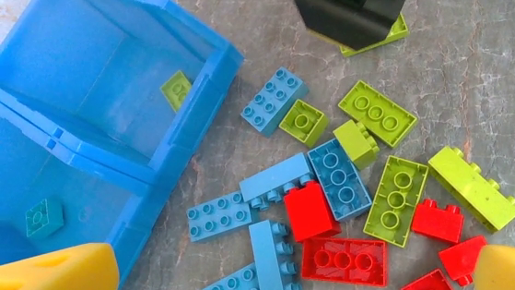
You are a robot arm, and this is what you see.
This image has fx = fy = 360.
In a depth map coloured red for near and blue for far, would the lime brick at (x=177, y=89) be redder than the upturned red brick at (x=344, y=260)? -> No
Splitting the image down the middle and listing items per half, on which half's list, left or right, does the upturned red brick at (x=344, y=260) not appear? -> Left
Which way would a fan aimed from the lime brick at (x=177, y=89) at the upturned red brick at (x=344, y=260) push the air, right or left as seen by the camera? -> Right
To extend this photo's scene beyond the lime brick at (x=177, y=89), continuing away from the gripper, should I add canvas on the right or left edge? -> Left
